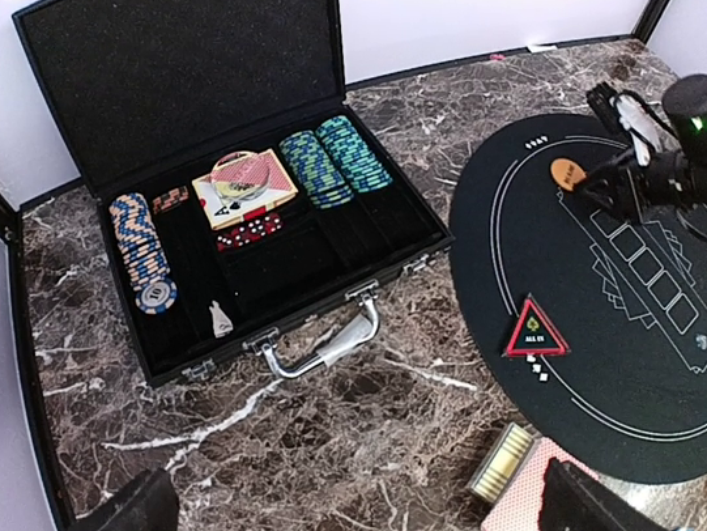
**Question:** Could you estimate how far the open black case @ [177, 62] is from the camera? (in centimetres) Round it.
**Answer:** Estimated at 36 centimetres.

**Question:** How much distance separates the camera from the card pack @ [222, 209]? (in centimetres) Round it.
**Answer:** It's 41 centimetres away.

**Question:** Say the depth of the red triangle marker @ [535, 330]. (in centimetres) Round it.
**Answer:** Somewhere near 40 centimetres.

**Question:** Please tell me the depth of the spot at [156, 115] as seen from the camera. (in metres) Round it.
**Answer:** Depth: 0.39 metres.

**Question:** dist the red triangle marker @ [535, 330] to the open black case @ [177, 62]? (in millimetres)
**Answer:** ~417 millimetres

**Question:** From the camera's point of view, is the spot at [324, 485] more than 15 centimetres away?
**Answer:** yes

